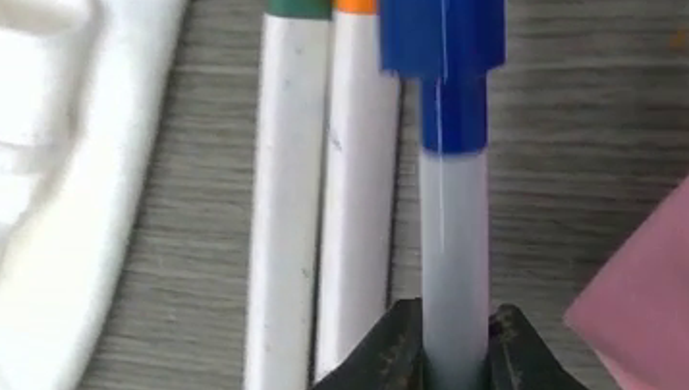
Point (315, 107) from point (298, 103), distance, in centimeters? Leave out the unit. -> 0.3
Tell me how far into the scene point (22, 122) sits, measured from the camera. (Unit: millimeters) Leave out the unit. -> 161
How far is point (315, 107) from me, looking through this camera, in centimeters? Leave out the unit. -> 15.1
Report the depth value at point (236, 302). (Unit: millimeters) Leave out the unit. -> 181
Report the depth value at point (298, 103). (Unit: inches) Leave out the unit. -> 5.9
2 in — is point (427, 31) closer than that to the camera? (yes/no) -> No
